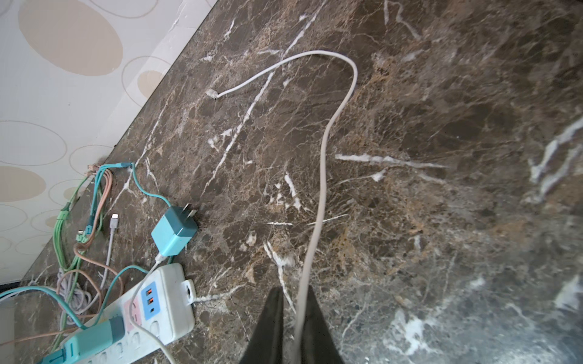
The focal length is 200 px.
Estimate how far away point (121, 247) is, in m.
0.35
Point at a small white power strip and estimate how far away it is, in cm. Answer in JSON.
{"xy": [165, 298], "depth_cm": 23.6}
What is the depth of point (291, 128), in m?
0.22
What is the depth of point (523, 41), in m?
0.14
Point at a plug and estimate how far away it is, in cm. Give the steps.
Position in the image: (175, 230)
Edges: (160, 219), (189, 240)
Size in pixels = √((189 - 160)² + (240 - 219)²) = 36 px
Physical size ≈ 4.4 cm
Depth = focal length × physical size / size in pixels = 200 × 4.4 / 36 = 24.4 cm
